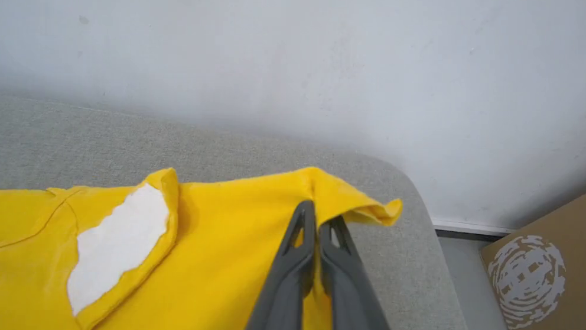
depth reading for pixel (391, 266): 29.3cm
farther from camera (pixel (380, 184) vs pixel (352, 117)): pixel (352, 117)
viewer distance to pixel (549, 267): 57.4cm
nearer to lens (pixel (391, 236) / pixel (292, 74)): pixel (391, 236)
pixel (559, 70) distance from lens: 36.4cm
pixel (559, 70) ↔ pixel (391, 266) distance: 36.0cm
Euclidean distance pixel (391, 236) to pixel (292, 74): 24.2cm
